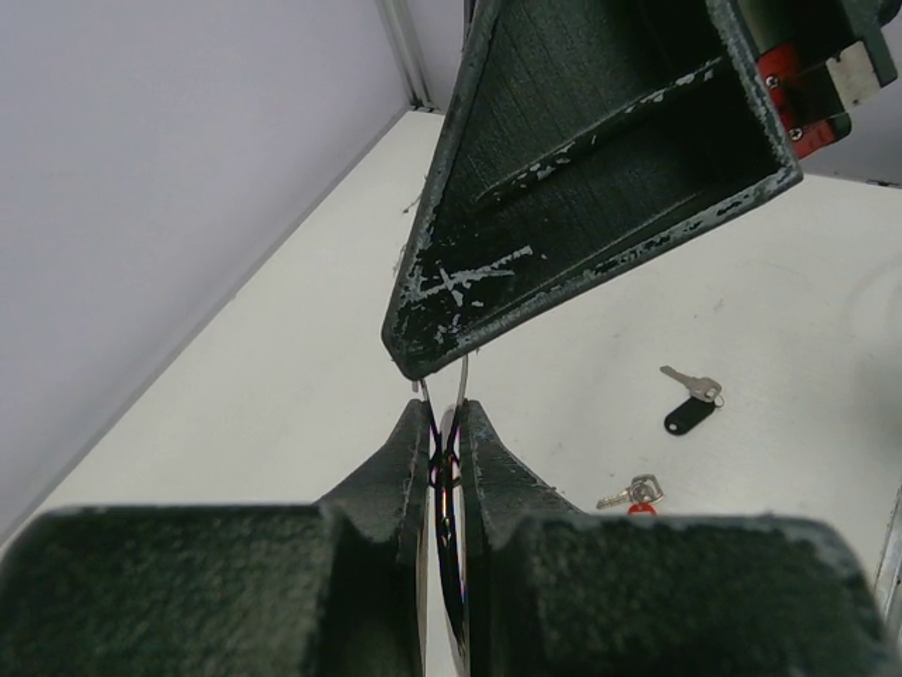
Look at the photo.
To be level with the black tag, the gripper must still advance one hundred seventy-eight millimetres.
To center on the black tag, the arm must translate right.
